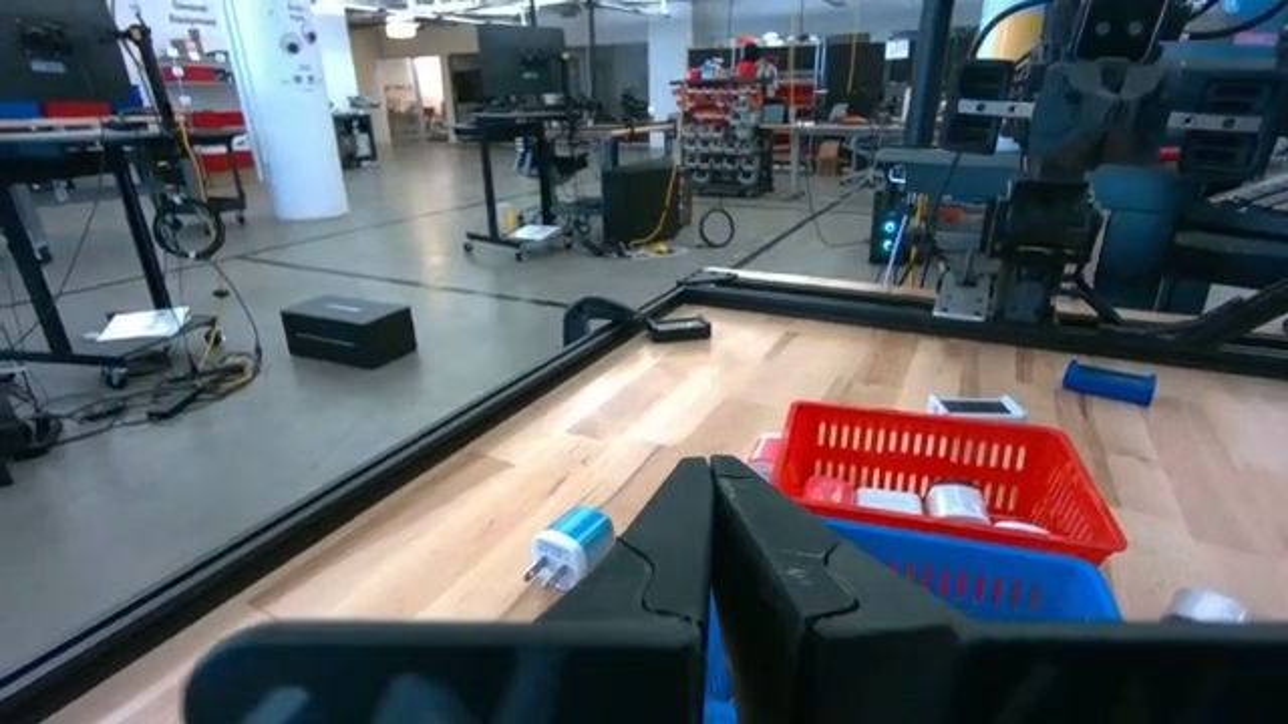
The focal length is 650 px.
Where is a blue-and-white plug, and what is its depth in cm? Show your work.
Pixel: (574, 541)
Edge pixels: (537, 579), (602, 513)
Span in the image = √((602 - 537)² + (579 - 513)²) = 93 px
Actual span ≈ 4.7 cm
Distance = focal length · actual span / span in the image = 650 · 4.7 / 93 = 32.8 cm
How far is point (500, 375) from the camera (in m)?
2.65
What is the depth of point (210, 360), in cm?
287.8
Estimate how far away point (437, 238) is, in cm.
483.1
